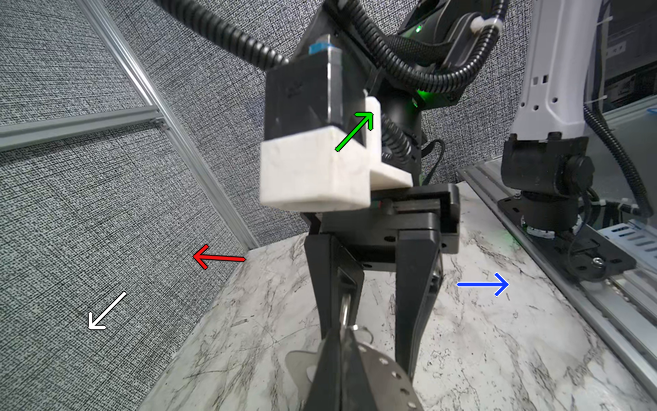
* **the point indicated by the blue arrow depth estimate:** 32.4 cm
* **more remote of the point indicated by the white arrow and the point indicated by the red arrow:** the point indicated by the red arrow
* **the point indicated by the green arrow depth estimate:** 8.2 cm
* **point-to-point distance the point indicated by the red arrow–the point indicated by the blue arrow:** 73.2 cm
